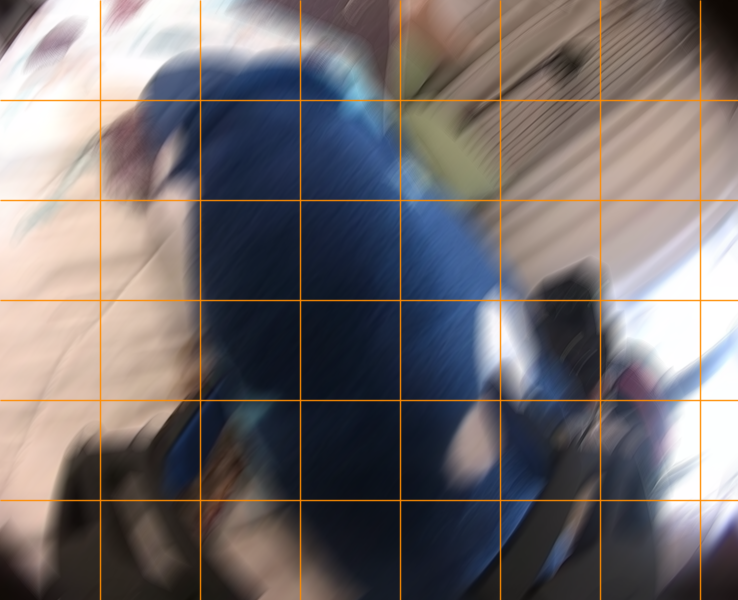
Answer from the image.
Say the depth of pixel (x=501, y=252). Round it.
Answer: 1.15 m
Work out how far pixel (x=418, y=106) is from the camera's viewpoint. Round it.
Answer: 1.07 m
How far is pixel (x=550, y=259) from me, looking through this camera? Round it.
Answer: 1.01 m
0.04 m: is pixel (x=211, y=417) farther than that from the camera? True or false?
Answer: True
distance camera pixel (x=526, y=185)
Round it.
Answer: 1.01 m
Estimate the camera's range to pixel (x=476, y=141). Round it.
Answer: 1.10 m
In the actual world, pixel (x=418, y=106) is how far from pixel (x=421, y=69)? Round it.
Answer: 0.21 m
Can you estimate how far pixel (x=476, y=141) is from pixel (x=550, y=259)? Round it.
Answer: 0.63 m
